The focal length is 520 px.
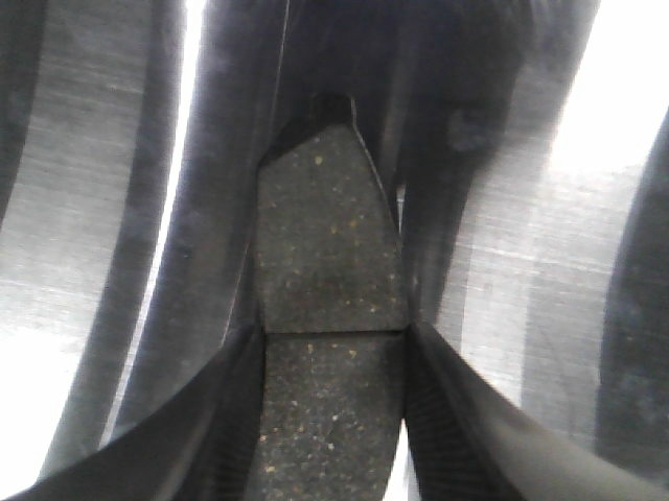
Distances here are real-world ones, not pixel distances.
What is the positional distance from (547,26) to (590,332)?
88mm

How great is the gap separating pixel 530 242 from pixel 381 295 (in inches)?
2.34

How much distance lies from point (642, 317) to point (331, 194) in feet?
0.339

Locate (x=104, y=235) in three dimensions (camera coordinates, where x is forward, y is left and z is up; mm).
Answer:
(151, 67, -1)

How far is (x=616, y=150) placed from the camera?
141mm

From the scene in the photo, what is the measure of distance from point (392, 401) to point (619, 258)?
0.084 m

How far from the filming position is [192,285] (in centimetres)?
15.6

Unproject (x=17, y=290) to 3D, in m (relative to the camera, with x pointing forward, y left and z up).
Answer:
(0.157, 0.095, -0.017)

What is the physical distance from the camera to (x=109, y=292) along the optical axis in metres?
0.156

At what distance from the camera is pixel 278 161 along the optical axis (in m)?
0.115

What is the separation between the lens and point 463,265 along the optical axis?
0.152m

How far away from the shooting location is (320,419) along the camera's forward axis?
112 millimetres

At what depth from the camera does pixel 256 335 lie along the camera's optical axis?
0.109 meters

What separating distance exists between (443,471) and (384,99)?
9.3 centimetres

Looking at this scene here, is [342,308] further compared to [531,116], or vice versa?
[531,116]

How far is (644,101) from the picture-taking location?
13.8 cm

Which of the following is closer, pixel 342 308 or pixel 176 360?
pixel 342 308

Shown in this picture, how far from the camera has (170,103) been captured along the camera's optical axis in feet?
0.464

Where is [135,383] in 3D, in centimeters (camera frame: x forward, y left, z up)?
(16.3, 6.2, -4.7)

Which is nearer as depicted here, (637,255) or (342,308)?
(342,308)

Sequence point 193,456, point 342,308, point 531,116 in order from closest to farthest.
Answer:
point 193,456, point 342,308, point 531,116

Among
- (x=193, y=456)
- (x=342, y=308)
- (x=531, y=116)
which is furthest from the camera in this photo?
(x=531, y=116)

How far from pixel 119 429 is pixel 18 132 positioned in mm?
95
